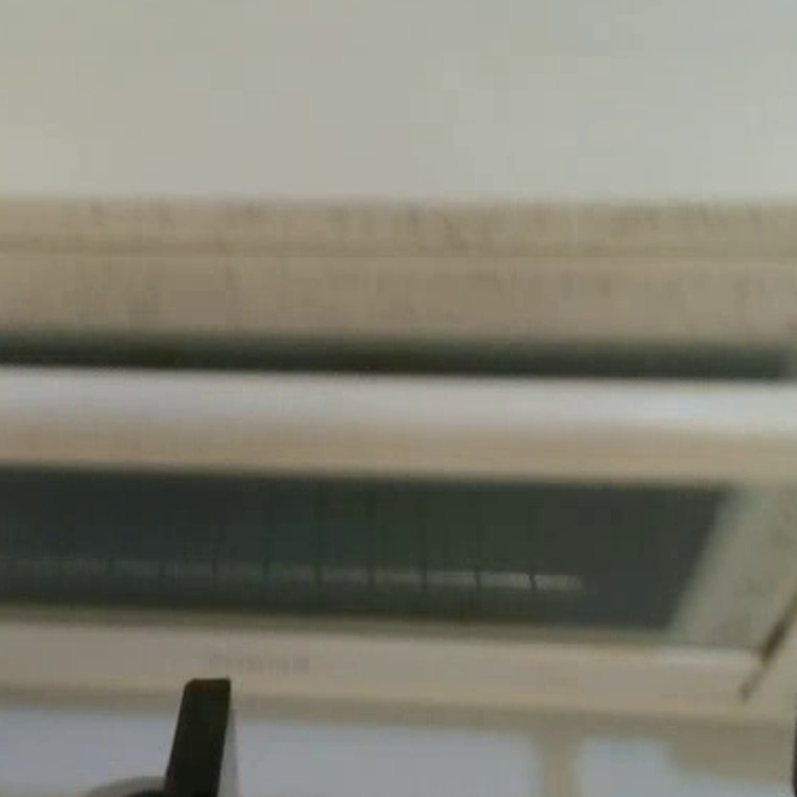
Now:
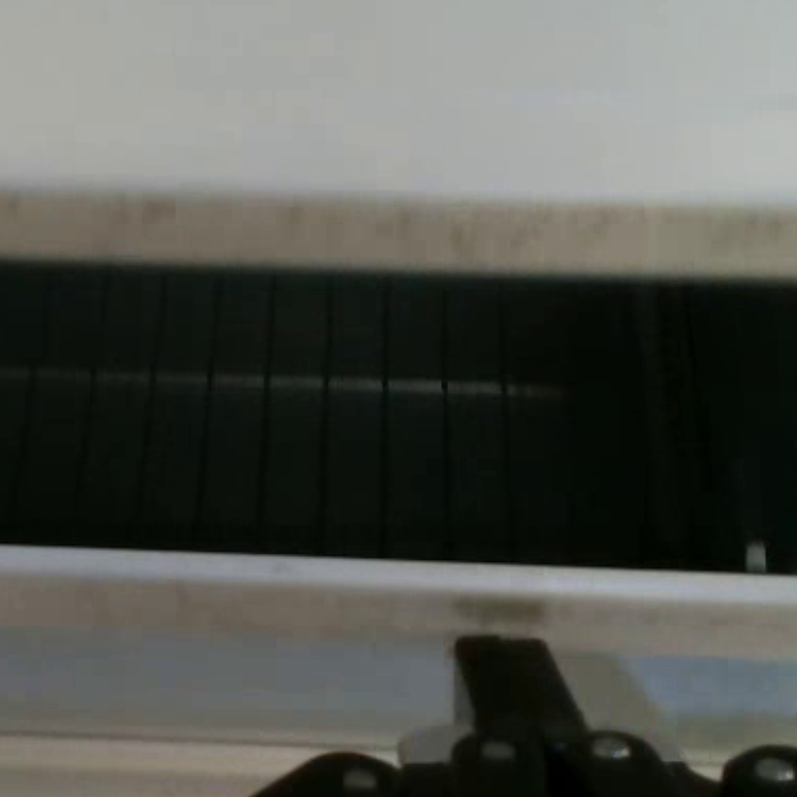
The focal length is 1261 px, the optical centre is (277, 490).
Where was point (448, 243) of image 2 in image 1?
[445, 251]
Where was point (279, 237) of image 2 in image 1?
[334, 248]
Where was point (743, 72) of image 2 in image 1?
[638, 136]
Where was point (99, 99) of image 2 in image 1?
[218, 163]
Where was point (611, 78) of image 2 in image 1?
[551, 142]
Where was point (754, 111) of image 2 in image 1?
[643, 162]
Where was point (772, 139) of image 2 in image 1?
[654, 179]
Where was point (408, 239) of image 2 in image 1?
[419, 248]
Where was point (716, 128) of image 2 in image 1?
[617, 173]
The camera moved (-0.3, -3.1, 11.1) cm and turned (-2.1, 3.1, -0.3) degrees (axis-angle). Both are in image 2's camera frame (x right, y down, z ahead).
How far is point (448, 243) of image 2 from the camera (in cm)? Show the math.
In image 1: (445, 251)
Lens distortion: small
Without the rotation = (445, 251) rotated by (2.1, -3.1, 0.3) degrees = (378, 205)
Shift in x = 378 − 448 = -70 px
Pixels from centre = 378 − 277 = 101 px
Depth = (focal length × move right − pixels from centre × move ahead) ÷ shift = (1261 × (-0.3) − 101 × 11.1) ÷ (-70) = (-378.3 − 1121.1) ÷ (-70) = -1499.4 ÷ (-70) = 21.4 cm
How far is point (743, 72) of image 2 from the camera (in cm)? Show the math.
In image 1: (638, 136)
Lens distortion: small
Without the rotation = (638, 136) rotated by (2.1, -3.1, 0.3) degrees = (571, 93)
Shift in x = 571 − 743 = -172 px
Pixels from centre = 571 − 277 = 294 px
Depth = (focal length × move right − pixels from centre × move ahead) ÷ shift = (1261 × (-0.3) − 294 × 11.1) ÷ (-172) = (-378.3 − 3263.4) ÷ (-172) = -3641.7 ÷ (-172) = 21.2 cm
